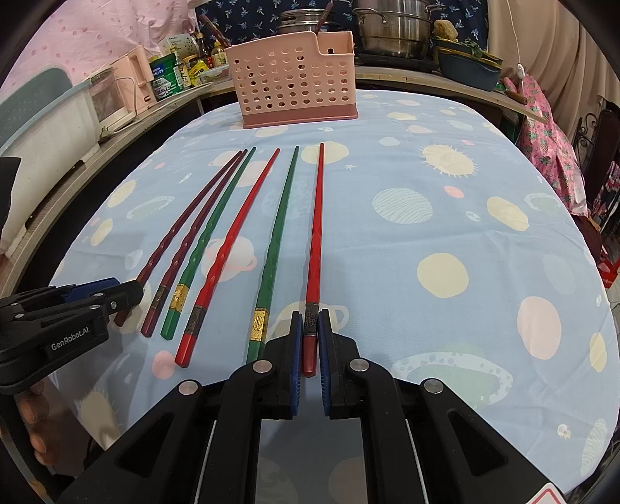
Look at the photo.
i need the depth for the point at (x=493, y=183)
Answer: 0.189 m
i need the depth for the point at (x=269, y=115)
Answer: 0.324 m
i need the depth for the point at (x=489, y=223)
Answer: 0.157 m
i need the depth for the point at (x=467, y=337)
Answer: 0.109 m
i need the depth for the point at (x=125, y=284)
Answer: 0.135 m
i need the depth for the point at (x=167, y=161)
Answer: 0.315 m
